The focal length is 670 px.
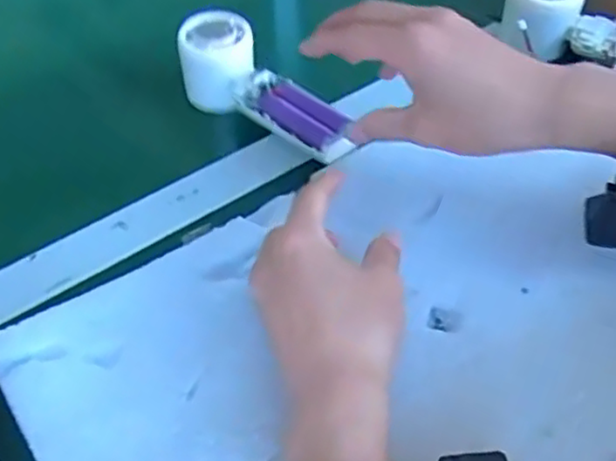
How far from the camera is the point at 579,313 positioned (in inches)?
14.37

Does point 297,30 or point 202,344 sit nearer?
point 202,344

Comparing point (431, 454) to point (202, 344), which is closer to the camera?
point (431, 454)

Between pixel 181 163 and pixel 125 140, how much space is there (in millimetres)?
86

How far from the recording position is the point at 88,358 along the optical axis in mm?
346

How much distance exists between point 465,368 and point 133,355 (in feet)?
0.57

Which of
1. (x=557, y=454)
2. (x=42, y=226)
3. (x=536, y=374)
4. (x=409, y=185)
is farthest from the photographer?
(x=42, y=226)

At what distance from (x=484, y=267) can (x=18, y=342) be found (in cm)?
26.4

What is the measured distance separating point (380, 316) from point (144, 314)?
0.473 ft

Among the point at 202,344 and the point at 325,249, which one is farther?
the point at 202,344

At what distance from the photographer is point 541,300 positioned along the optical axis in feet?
1.22

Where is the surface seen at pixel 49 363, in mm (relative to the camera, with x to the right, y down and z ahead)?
(-136, 70, 342)

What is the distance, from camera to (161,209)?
44.0 cm

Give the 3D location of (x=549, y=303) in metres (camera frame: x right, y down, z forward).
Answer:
(0.132, 0.040, 0.370)

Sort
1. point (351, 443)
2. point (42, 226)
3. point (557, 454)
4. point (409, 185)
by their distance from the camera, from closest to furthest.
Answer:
point (351, 443), point (557, 454), point (409, 185), point (42, 226)

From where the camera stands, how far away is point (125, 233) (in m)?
0.43

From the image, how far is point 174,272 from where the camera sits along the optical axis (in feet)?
1.27

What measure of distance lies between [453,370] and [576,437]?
0.206 feet

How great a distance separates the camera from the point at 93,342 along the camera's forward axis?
35.2cm

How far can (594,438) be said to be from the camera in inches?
12.34

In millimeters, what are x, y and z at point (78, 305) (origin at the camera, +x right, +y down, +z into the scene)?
(-128, 42, 367)

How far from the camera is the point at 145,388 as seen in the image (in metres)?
0.34

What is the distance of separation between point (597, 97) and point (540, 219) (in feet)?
0.30
